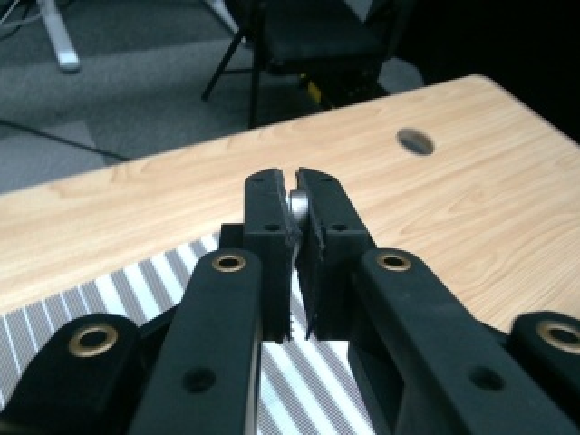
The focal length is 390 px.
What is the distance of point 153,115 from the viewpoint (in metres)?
1.435

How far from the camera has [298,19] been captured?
115.0 centimetres

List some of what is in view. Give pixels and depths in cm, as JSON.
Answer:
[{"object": "shiny fork handle", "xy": [298, 205], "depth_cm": 10.2}]

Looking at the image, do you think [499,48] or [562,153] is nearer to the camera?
[562,153]

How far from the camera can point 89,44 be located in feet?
5.322

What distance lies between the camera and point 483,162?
0.508 m

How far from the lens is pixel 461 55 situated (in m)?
1.374

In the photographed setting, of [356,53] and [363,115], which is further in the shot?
[356,53]

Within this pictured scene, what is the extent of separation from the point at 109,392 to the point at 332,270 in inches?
2.02

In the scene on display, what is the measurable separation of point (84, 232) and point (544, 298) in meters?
0.429

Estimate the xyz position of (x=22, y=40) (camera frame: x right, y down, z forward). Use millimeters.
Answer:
(-1107, -732, 1548)

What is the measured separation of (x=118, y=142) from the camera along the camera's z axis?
4.321ft

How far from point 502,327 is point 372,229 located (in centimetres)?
14.2

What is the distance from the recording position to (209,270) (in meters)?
0.072

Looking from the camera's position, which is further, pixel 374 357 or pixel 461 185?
pixel 461 185

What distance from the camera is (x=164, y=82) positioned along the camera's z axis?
61.72 inches

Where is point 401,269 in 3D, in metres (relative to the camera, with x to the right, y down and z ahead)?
(0.021, 0.010, 0.076)

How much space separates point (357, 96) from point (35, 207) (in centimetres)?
146.0
